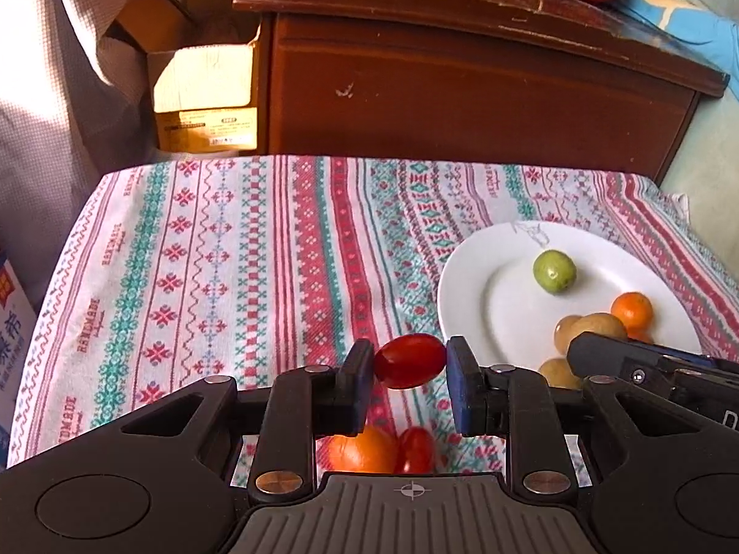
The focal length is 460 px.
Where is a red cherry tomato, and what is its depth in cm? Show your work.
Location: (414, 359)
Opposite edges: (403, 336), (415, 385)
Size in the image = sqrt((415 - 403)^2 + (385 - 336)^2) = 50 px
True size: about 1.6 cm
Distance = focal length * true size / size in the image = 460 * 1.6 / 50 = 14.7 cm
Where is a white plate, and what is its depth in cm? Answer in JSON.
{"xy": [490, 295], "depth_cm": 30.7}
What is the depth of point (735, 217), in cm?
39.6
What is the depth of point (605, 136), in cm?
43.8
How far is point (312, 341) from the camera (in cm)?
25.7
